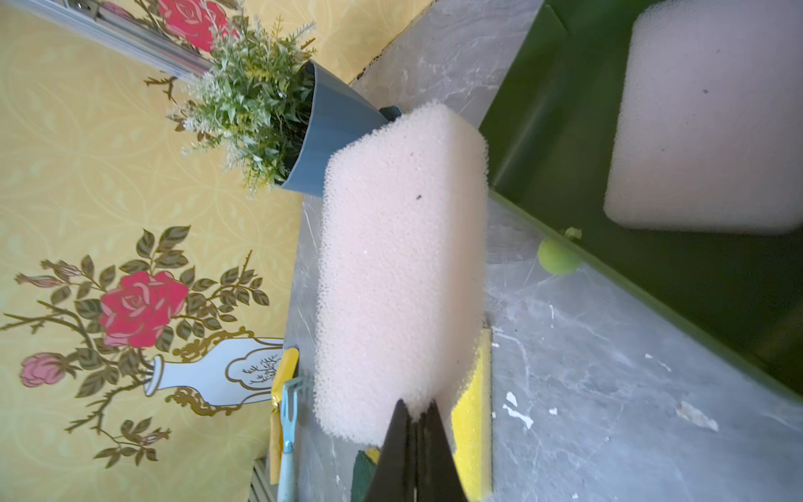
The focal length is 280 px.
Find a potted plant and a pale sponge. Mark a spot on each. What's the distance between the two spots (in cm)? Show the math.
Potted plant: at (269, 105), depth ≈ 27.1 cm
Pale sponge: at (405, 189), depth ≈ 10.2 cm
Offset in the image plane ≈ 17.4 cm
Depth offset = 27.1 - 10.2 = 16.9 cm
Distance = √(offset in the image plane² + depth offset²) = √(17.4² + 16.9²) = 24.3 cm
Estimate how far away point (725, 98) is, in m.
0.133
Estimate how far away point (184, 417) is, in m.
0.527
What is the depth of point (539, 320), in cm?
20.7
